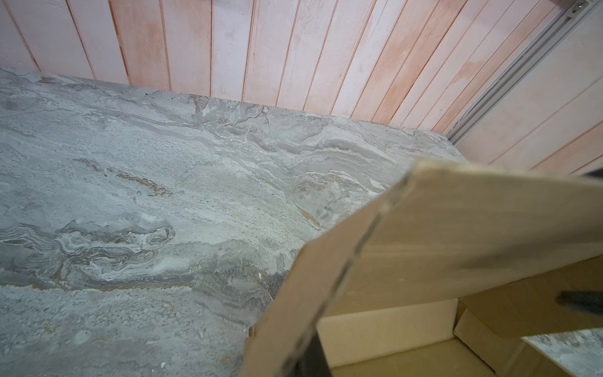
Seen from the camera, point <140, 165> lies further off than point <186, 318> by about 8 cm.
The straight-line distance between point <512, 95> and point <140, 165> is 91 cm.
Between point <512, 95> and point <258, 94>, the more distant from the lens is point <512, 95>.
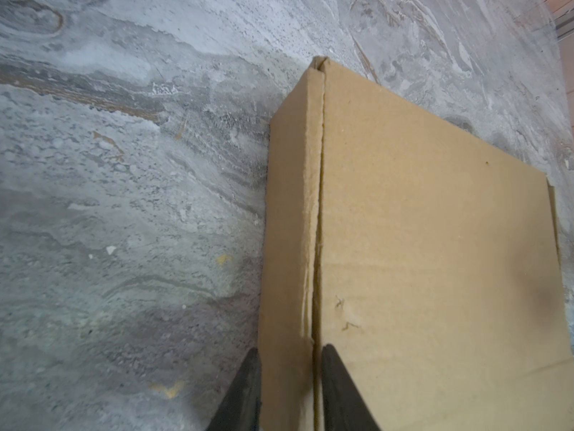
The straight-line distance between point <537, 52> and point <109, 336> is 71 cm.
Between point <109, 336> and point <498, 293>, the more distant from the lens is point <498, 293>.
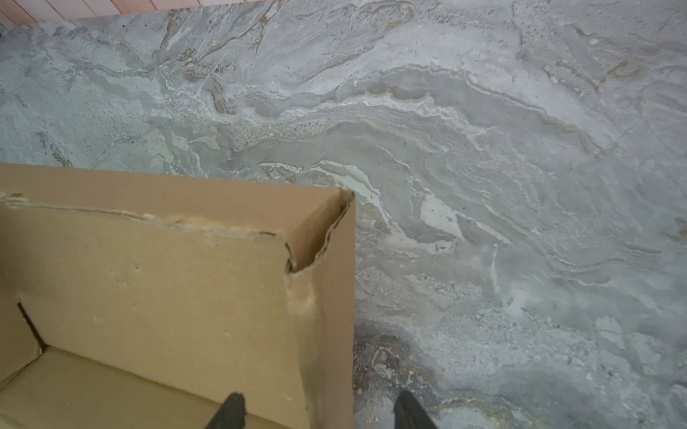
The straight-line distance between point <343, 52> and point <389, 287> is 21 cm.
Between point <462, 200> and point <343, 52>, the more distant from the lens is point <343, 52>.
